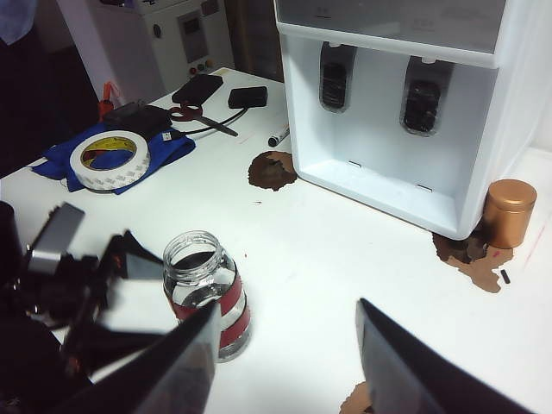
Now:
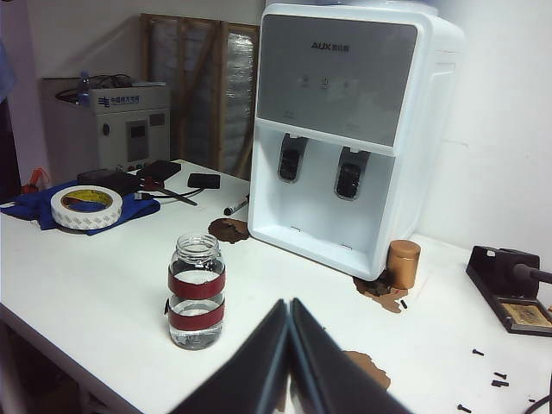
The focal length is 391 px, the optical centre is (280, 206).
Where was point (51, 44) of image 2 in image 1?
out of view
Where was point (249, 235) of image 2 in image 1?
[297, 176]
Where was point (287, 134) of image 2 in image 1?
[326, 43]
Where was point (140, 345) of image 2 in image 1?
hidden
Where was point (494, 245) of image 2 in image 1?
out of view
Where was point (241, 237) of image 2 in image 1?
[288, 180]
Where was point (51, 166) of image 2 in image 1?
[118, 79]
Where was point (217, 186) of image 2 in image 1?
[264, 103]
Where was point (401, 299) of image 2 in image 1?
[502, 268]
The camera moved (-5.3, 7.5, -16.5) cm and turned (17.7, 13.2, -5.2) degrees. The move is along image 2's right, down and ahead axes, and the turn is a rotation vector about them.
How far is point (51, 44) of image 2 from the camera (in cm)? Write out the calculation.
Same point in image 1: out of view, so can't triangulate
Depth by eye ≈ 189.5 cm
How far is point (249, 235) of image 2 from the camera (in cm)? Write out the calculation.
Same point in image 1: (297, 176)
Lens distortion: small
Corrected for the turn = (297, 176) rotated by (-17.7, -13.2, 5.2) degrees = (202, 297)
Parallax in y = 297 − 235 = 62 px
Pixels from centre = 297 − 206 = 91 px
Depth = (focal length × move down − pixels from centre × move ahead) ÷ parallax = (391 × 7.5 − 91 × (-16.5)) ÷ 62 = (2932.5 − (-1501.5)) ÷ 62 = 4434 ÷ 62 = 71.5 cm
